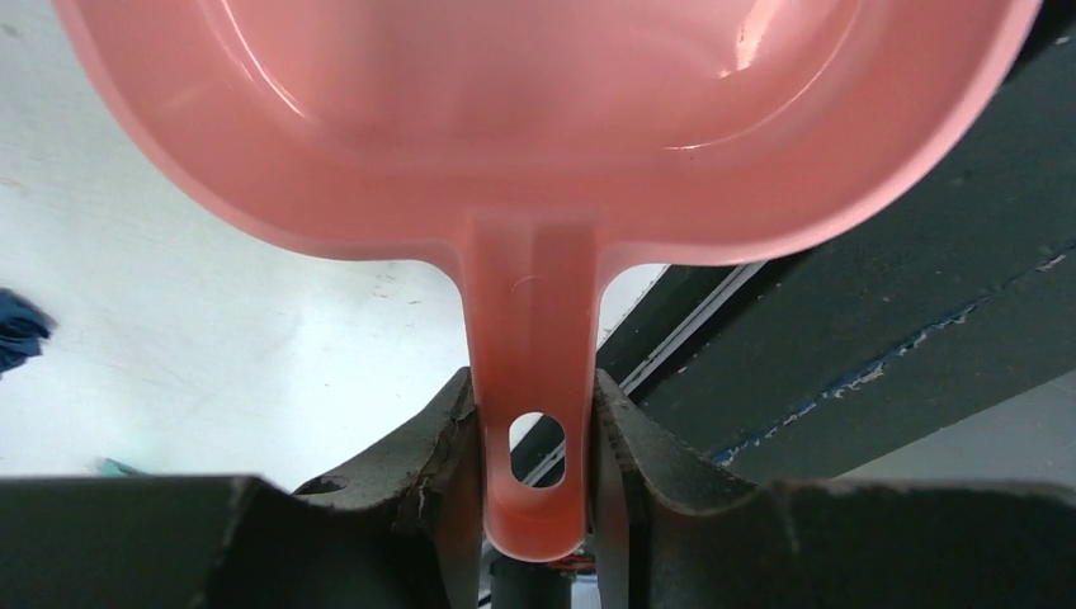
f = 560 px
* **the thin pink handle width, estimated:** 24 millimeters
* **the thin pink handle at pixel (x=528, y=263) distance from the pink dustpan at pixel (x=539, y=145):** 30 millimeters
